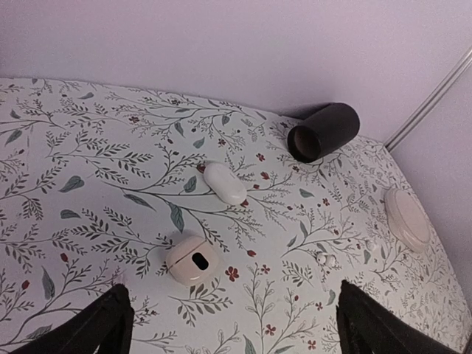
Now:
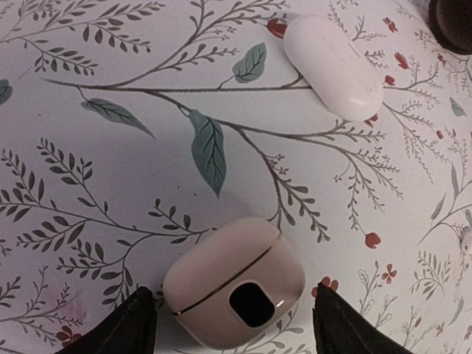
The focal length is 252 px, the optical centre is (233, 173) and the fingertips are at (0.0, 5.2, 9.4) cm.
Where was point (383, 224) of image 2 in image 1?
[256, 247]
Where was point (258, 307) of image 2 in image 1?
[202, 262]
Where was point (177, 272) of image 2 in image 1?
[170, 254]
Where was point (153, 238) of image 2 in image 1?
[158, 247]
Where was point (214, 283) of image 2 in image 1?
[186, 252]
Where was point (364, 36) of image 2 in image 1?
[243, 167]
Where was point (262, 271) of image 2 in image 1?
[202, 249]
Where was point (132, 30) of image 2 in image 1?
[141, 166]
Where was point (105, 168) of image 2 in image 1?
[136, 220]
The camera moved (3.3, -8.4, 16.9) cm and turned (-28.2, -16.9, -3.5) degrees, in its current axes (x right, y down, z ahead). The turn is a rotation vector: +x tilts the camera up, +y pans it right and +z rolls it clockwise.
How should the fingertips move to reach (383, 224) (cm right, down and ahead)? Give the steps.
Match in image 1: (256, 247)
Lens distortion: noticeable, but triangulation still works here
With the camera's turn undone = (256, 247) rotated by (28.2, 16.9, 3.5) degrees = (334, 124)
Parallax in y = 124 - 224 = -100 px
Pixels from centre = 124 - 173 = -49 px
Depth = (focal length * move down - pixels from centre * move ahead) / parallax = (252 * (-8.4) - (-49) * 16.9) / (-100) = (-2116.8 - (-828.1)) / (-100) = -1288.7 / (-100) = 12.9 cm
Right of the camera ~ 8.9 cm
Down from the camera ~ 3.0 cm
From the fingertips = (right, down, depth) - fingertips = (8.9, 3.0, 12.9) - (0.0, 5.2, 9.4) = (8.9, -2.2, 3.5) cm
Is that point where the fingertips would close? no
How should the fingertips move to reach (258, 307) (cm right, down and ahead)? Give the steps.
Match in image 1: (202, 262)
Lens distortion: noticeable, but triangulation still works here
With the camera's turn undone = (202, 262) rotated by (28.2, 16.9, 3.5) degrees = (277, 134)
Parallax in y = 134 - 307 = -173 px
Pixels from centre = 134 - 173 = -39 px
Depth = (focal length * move down - pixels from centre * move ahead) / parallax = (252 * (-8.4) - (-39) * 16.9) / (-173) = (-2116.8 - (-659.1)) / (-173) = -1457.7 / (-173) = 8.4 cm
Right of the camera ~ 0.9 cm
Down from the camera ~ 5.0 cm
From the fingertips = (right, down, depth) - fingertips = (0.9, 5.0, 8.4) - (0.0, 5.2, 9.4) = (0.9, -0.2, -1.0) cm
Is that point where the fingertips would close? yes
